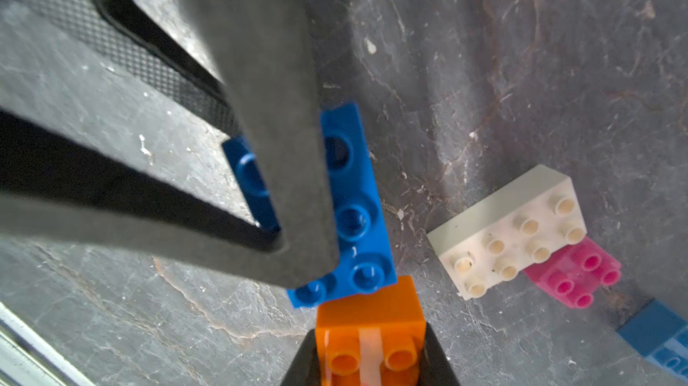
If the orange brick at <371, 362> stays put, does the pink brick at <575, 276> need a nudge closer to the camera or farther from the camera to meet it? Closer.
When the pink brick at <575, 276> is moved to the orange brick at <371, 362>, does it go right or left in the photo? Left.
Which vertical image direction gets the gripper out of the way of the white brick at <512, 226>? Down.
